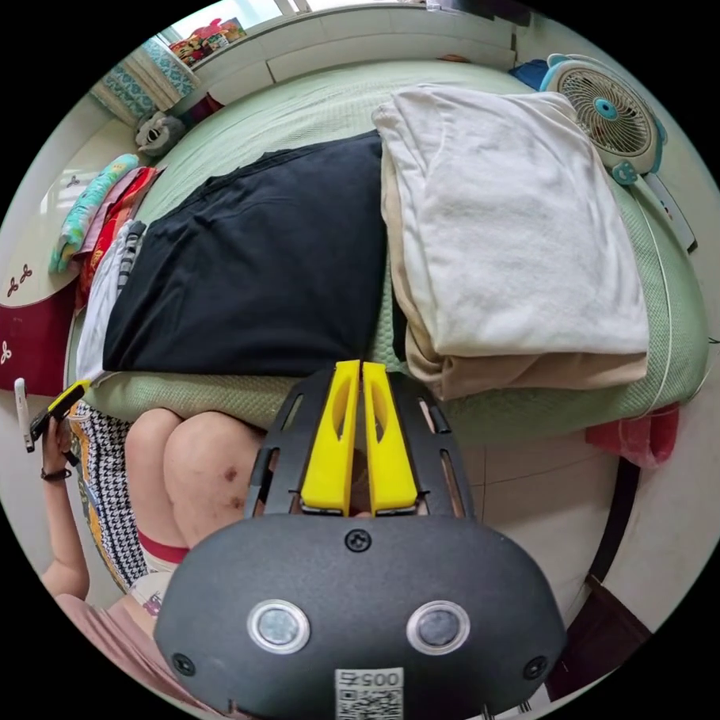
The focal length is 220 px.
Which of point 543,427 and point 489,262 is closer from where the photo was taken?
point 489,262

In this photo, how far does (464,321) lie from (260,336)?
20.3cm

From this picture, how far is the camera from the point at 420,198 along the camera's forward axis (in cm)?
12.7

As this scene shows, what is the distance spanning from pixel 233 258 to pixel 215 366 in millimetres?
149

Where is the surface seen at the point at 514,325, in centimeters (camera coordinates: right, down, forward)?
(8.3, -1.9, 10.1)

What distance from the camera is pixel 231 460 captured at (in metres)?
0.22

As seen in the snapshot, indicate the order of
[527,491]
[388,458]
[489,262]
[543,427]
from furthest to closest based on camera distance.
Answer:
1. [527,491]
2. [543,427]
3. [489,262]
4. [388,458]

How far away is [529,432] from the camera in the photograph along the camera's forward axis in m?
0.20

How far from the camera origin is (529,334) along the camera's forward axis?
0.10 metres

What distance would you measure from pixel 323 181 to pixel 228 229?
161 mm

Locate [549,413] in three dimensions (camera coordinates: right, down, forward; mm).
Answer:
(203, 55, 180)

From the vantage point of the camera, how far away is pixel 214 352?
0.24m

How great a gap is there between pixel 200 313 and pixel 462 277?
315 mm

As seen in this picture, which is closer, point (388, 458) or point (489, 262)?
point (388, 458)

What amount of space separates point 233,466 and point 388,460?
0.792 ft

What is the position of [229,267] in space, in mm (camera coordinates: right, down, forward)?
(-179, -128, 260)

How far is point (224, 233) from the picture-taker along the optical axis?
0.28 m

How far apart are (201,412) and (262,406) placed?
0.12 m

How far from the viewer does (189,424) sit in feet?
0.76

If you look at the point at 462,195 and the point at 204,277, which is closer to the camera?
the point at 462,195

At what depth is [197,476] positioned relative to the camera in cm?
19.1

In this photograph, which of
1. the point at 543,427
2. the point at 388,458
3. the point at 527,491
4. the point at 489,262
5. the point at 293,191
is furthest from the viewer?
the point at 527,491

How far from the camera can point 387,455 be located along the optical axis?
0.07m
